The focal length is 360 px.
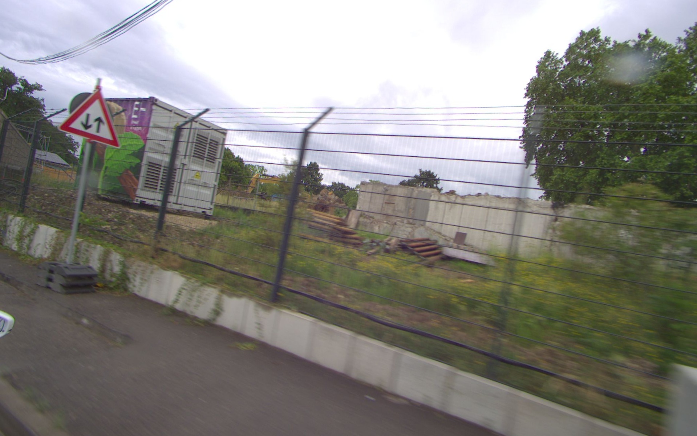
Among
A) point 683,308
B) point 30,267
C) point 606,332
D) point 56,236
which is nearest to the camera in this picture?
point 683,308

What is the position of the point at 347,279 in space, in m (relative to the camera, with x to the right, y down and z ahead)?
(-0.02, 0.91, 5.51)

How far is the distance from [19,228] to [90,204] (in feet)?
4.81

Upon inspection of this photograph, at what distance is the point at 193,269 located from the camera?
5319mm

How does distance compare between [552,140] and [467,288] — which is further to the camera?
[467,288]

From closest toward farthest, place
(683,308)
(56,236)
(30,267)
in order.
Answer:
(683,308) < (30,267) < (56,236)

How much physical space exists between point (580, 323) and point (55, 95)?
288 inches

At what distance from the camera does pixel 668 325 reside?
4.10m

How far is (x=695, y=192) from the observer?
30058mm

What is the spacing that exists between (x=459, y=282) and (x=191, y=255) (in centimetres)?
425

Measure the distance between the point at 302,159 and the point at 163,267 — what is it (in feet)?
8.68

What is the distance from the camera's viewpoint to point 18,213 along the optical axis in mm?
7959

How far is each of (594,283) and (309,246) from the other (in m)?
5.01

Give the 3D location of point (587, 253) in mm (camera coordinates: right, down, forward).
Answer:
(3583, 514, 5329)

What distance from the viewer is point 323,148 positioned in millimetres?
4181

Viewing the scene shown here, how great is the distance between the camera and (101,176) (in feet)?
32.1

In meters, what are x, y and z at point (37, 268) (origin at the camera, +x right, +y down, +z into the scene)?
(-5.44, 0.85, 6.30)

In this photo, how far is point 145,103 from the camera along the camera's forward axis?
919cm

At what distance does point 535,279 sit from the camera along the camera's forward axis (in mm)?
5179

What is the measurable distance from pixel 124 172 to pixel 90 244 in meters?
3.76

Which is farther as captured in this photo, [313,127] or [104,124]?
[104,124]

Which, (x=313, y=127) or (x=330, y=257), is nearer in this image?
(x=313, y=127)

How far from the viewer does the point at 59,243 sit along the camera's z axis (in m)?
6.58
